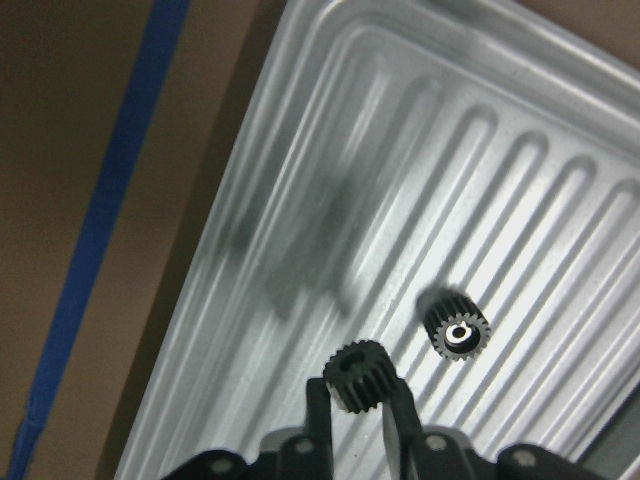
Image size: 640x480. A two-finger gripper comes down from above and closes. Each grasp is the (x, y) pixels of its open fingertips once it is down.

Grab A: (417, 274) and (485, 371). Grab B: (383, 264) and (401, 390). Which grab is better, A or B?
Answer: A

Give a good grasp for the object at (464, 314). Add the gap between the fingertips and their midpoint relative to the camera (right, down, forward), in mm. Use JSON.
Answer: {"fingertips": [[402, 349], [507, 295]], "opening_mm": 44, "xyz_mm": [50, 32, 177]}

